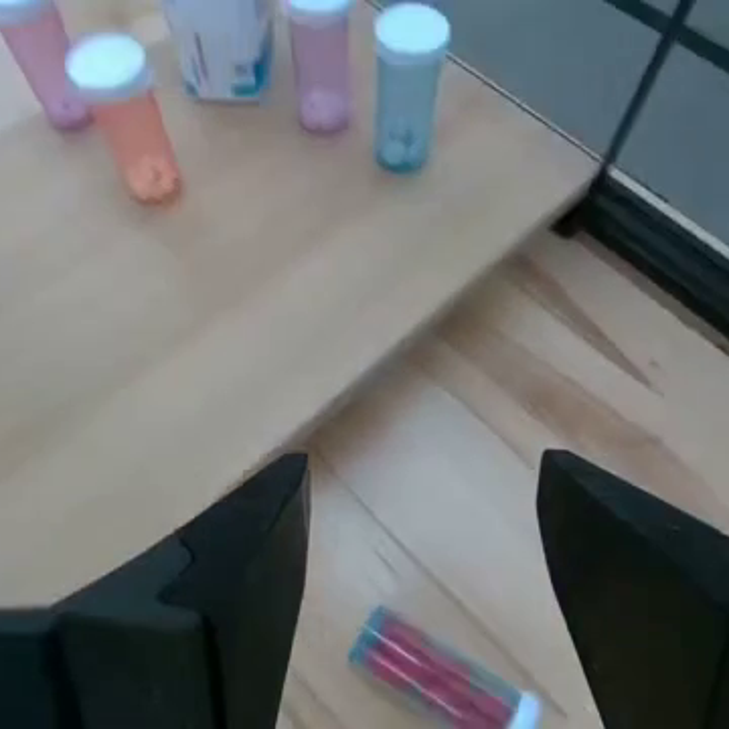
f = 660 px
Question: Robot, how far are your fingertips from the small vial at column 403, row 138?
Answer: roughly 19.5cm

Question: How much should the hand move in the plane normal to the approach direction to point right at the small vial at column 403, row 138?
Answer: right by 0.4cm, up by 4.8cm

